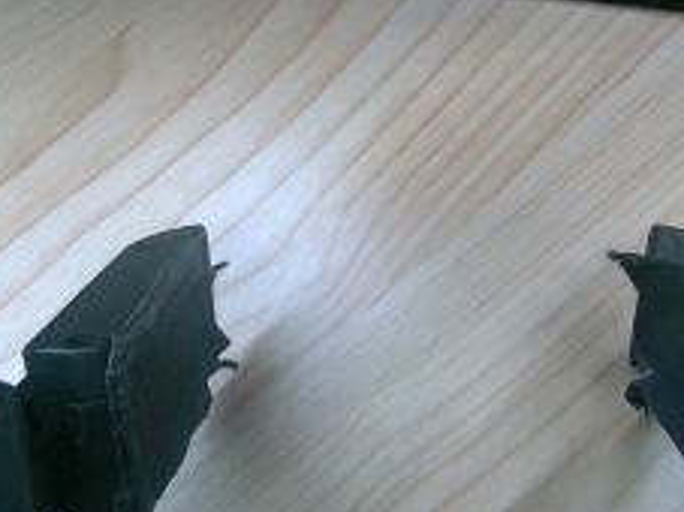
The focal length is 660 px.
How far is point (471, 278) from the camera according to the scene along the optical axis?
0.114 m

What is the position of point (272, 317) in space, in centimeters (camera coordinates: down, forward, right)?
(1.1, 11.5, -1.2)

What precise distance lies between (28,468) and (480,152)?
9.3cm

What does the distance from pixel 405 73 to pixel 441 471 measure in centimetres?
7.9

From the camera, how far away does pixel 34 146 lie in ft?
0.450

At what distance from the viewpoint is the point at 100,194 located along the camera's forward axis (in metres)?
0.130

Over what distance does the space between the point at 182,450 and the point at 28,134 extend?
0.084m

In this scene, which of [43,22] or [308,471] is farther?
[43,22]

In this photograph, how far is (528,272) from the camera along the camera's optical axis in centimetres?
11.4

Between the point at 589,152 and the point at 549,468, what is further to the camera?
the point at 589,152

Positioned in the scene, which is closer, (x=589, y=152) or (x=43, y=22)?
(x=589, y=152)

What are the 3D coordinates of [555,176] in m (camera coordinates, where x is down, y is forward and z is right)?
(-0.015, 0.121, 0.040)

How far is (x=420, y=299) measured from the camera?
0.114 metres

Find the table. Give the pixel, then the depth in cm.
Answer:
(423, 152), 12.6 cm

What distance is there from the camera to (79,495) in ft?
0.232

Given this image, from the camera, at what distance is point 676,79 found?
127 mm

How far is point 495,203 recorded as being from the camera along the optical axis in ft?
0.394
